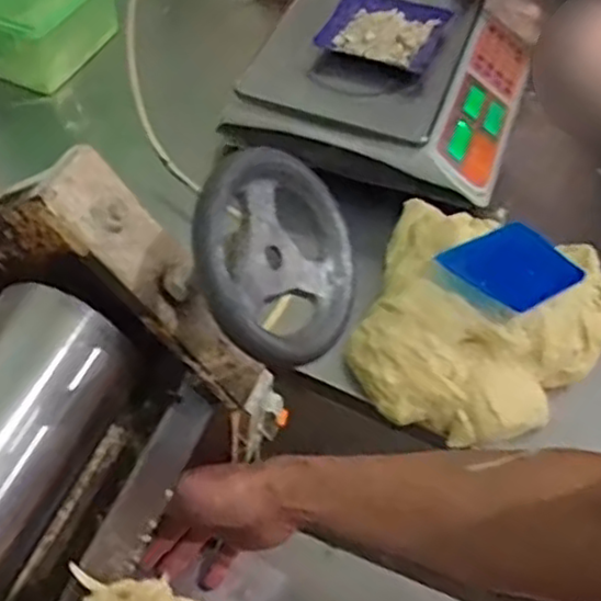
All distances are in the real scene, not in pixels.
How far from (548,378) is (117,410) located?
44.0cm

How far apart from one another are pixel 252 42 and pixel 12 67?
1.201 feet

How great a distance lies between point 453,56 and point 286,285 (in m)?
0.59

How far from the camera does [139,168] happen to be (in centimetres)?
102.1

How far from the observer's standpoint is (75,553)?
1.687 ft

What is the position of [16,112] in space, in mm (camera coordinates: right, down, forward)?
(-392, -260, 1013)

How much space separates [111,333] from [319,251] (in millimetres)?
148

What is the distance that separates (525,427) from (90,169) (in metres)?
0.48

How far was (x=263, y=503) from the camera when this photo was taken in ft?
1.97

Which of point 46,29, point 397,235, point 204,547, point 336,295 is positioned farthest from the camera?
point 46,29

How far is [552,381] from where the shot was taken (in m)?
0.75

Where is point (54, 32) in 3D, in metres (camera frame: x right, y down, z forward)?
(-0.317, -0.346, 0.943)

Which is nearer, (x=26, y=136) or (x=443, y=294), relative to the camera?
(x=443, y=294)

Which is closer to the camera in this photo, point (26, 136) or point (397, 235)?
point (397, 235)

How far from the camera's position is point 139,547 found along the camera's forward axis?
0.46m

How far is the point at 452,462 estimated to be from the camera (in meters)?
0.53

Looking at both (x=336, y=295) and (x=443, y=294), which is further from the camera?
(x=443, y=294)

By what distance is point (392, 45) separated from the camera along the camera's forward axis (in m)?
0.89

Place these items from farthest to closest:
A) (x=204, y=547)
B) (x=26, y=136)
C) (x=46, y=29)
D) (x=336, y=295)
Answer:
(x=26, y=136), (x=46, y=29), (x=204, y=547), (x=336, y=295)

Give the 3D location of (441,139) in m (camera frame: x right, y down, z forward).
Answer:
(0.160, -0.184, 0.861)

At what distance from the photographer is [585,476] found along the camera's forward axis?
1.574 ft

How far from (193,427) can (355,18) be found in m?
0.62

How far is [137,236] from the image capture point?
1.554ft
